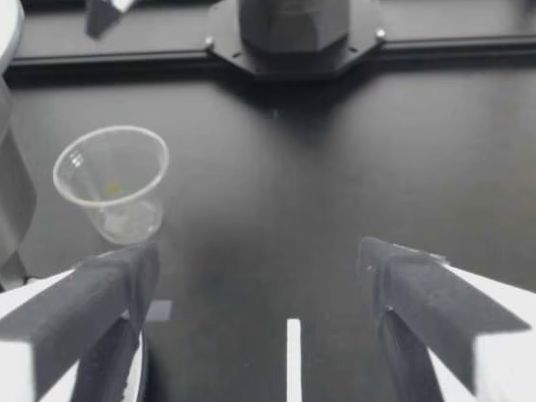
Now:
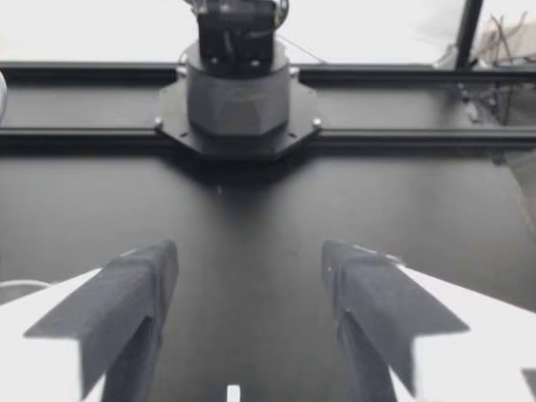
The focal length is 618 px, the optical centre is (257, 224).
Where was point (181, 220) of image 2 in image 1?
[235, 147]
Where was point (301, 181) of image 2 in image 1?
[363, 100]
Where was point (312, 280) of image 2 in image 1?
[376, 208]
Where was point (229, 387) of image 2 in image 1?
[289, 320]
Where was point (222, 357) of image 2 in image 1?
[281, 290]
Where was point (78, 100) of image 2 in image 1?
[126, 24]
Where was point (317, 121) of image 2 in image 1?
[380, 32]
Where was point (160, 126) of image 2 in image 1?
[211, 46]
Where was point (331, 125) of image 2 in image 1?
[396, 36]
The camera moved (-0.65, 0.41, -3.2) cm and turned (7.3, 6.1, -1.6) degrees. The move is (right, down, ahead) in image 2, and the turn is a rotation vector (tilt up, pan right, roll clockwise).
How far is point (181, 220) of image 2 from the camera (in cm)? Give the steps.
Same point in image 1: (235, 147)
Lens distortion: small
Without the rotation = (235, 147) rotated by (-7.3, -6.1, 1.6) degrees = (170, 224)
Parallax in x = 170 - 181 = -11 px
Pixels from centre = 170 - 257 = -87 px
Depth = (focal length * move right - pixels from centre * move ahead) / parallax = (618 * (-0.65) - (-87) * (-3.2)) / (-11) = (-401.7 - 278.4) / (-11) = -680.1 / (-11) = 61.8 cm
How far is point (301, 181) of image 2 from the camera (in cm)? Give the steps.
Same point in image 1: (363, 100)
Lens distortion: small
Without the rotation = (363, 100) rotated by (-7.3, -6.1, 1.6) degrees = (297, 183)
Parallax in x = 297 - 301 = -4 px, too small to triangulate
Depth by eye ≈ 67.7 cm
